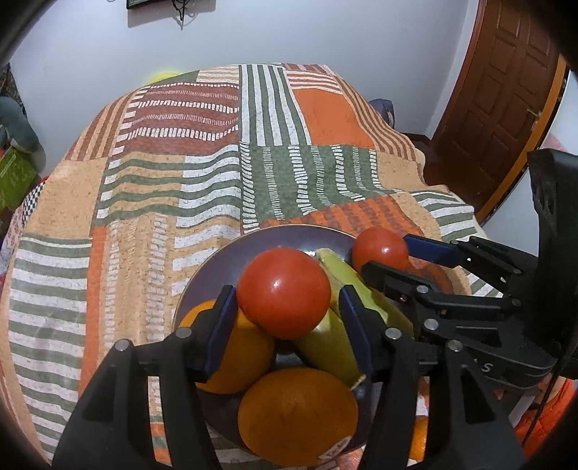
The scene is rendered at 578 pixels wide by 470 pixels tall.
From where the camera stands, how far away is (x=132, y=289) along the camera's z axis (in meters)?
0.153

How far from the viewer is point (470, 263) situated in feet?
0.409

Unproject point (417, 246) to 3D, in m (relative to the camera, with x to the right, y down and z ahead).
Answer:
(0.104, 0.010, 0.159)

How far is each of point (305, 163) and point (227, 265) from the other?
181mm

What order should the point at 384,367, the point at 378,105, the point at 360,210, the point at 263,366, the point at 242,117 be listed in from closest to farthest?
the point at 384,367, the point at 263,366, the point at 360,210, the point at 242,117, the point at 378,105

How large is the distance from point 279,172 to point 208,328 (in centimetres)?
23.2

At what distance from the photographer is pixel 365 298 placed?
0.459 ft

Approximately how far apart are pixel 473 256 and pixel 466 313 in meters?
0.066

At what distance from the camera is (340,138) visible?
12.53 inches

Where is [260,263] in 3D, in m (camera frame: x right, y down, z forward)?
(-0.014, 0.014, 0.106)

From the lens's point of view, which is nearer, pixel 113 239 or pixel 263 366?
pixel 263 366

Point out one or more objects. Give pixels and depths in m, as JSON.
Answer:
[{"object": "plate", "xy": [231, 253], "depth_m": 0.180}]

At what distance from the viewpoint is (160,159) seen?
0.775 ft

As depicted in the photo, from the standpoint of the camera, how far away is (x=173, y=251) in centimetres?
18.8

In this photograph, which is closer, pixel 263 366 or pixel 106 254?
pixel 263 366

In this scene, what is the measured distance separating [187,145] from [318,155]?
7.17 inches

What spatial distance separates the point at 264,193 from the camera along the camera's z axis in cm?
25.7

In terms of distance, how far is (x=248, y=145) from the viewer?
0.916 ft
